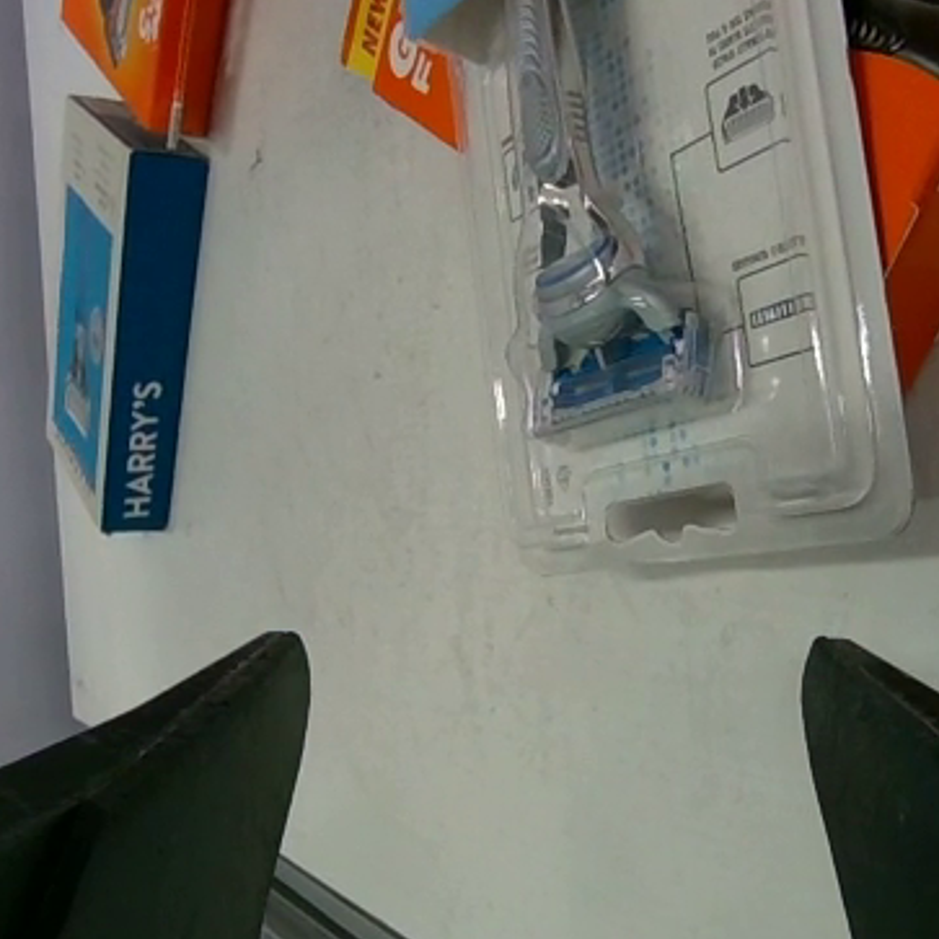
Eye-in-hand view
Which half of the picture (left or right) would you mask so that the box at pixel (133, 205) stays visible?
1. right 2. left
1. right
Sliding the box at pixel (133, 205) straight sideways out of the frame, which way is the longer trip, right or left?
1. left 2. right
2. right
